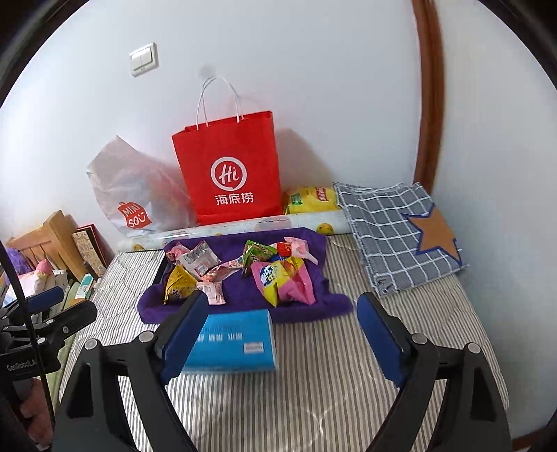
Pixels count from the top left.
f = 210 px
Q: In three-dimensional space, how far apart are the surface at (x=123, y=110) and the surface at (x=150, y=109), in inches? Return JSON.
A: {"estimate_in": 4.1}
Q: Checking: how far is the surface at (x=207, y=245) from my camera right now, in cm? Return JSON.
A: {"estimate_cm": 45.1}
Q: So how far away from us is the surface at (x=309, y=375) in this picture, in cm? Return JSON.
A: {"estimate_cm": 26.5}
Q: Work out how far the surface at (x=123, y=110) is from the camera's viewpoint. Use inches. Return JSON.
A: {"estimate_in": 16.4}
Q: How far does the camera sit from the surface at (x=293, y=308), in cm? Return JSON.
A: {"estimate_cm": 32.2}
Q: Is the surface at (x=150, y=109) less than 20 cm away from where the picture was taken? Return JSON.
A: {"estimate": false}
